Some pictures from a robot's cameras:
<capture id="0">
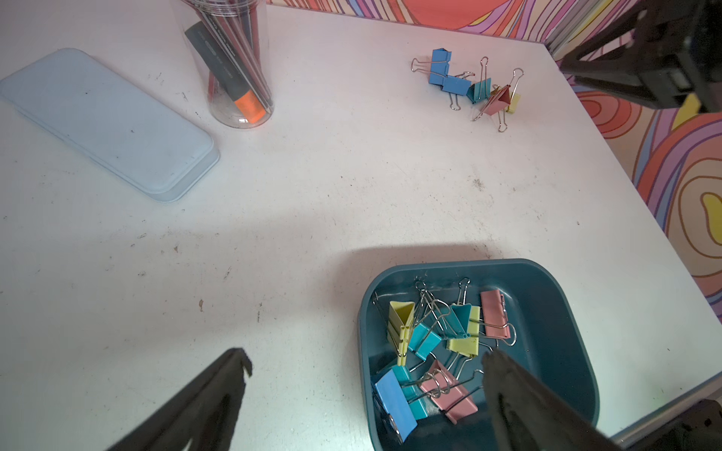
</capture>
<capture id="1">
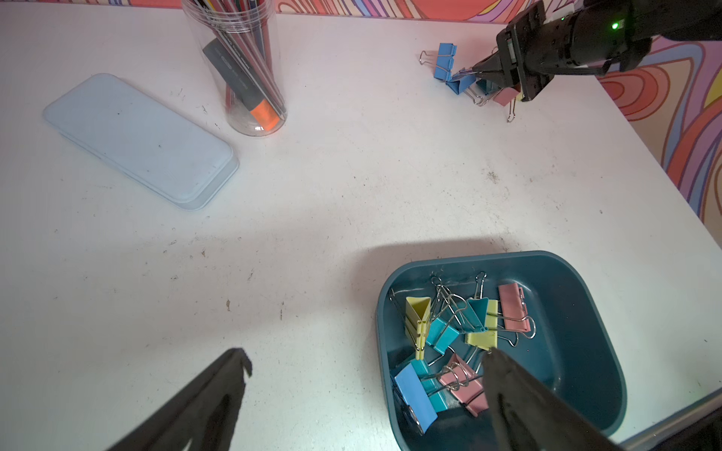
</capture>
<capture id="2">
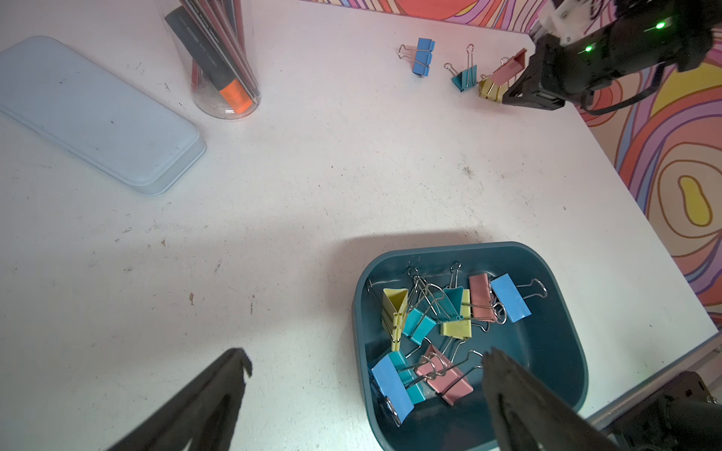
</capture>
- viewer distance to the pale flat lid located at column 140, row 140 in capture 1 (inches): 11
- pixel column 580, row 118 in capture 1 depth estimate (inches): 20
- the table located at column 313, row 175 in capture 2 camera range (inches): 13
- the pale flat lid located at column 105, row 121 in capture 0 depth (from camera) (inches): 11
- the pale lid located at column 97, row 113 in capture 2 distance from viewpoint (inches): 10
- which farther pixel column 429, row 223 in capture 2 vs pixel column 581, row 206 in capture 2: pixel column 581, row 206 in capture 2
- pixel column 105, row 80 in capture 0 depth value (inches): 11
